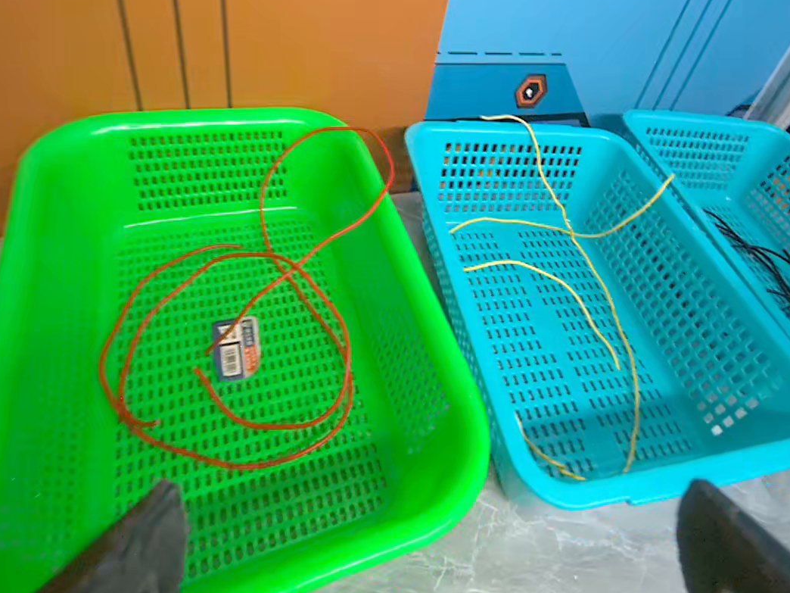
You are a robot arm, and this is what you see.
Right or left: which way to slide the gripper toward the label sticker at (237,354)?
left
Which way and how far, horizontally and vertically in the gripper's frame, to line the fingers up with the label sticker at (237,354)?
15.9 cm left / 18.3 cm down
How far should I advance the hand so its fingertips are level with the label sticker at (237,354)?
25.5 cm
